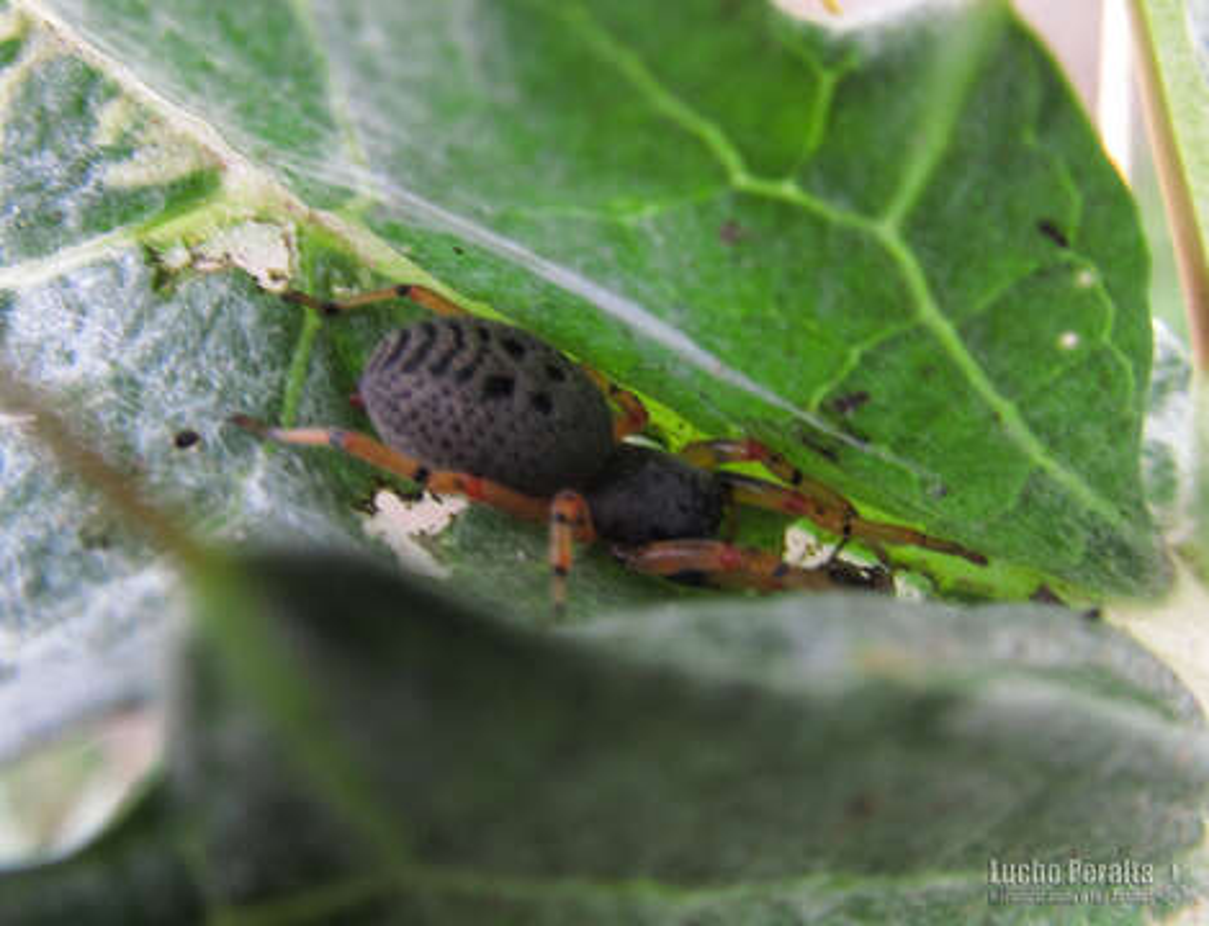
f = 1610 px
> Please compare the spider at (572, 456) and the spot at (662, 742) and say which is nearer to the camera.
spot at (662, 742)
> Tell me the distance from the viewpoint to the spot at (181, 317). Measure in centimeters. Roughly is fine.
4
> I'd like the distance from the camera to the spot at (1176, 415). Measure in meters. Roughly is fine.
0.05
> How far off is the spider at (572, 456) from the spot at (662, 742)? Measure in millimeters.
21
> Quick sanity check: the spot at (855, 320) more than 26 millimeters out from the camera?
yes
